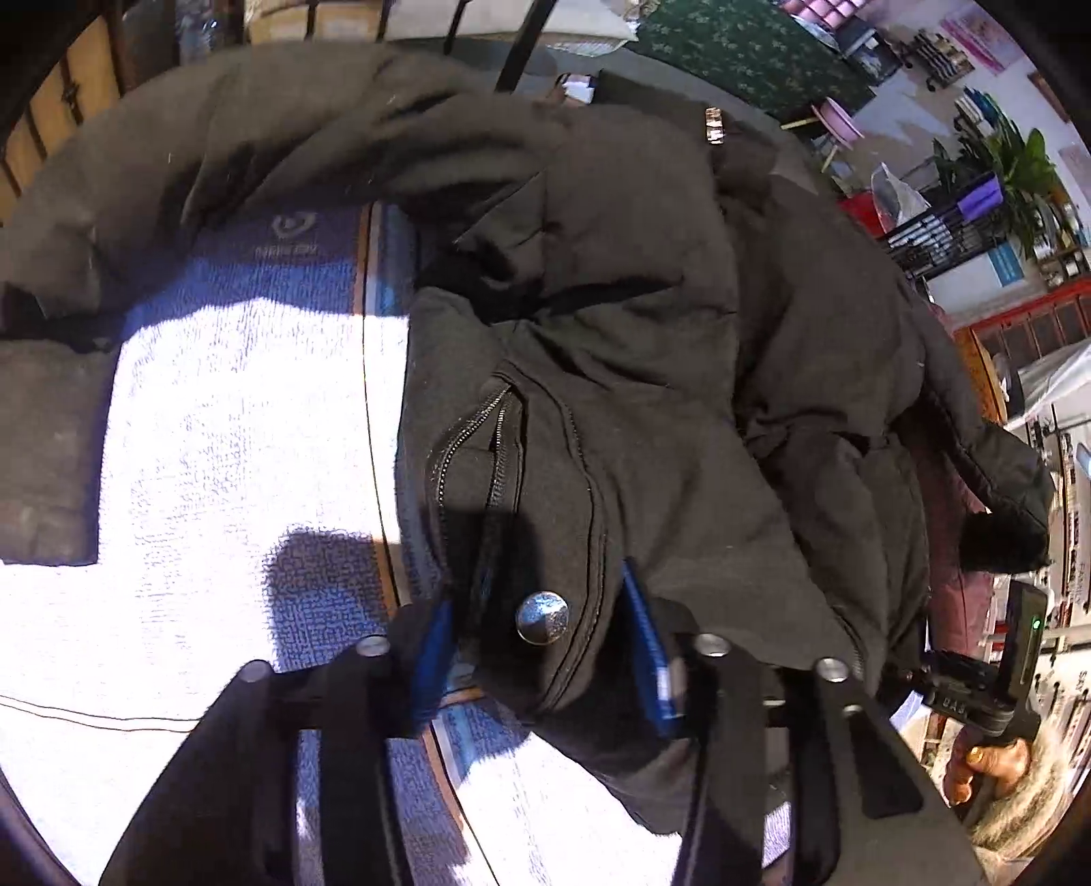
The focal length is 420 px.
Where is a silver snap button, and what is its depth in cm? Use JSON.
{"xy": [543, 617], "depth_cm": 9.3}
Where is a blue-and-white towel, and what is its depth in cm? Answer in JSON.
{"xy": [239, 423], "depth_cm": 14.8}
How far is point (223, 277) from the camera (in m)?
0.153
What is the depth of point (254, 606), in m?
0.134
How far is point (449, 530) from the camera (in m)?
0.103
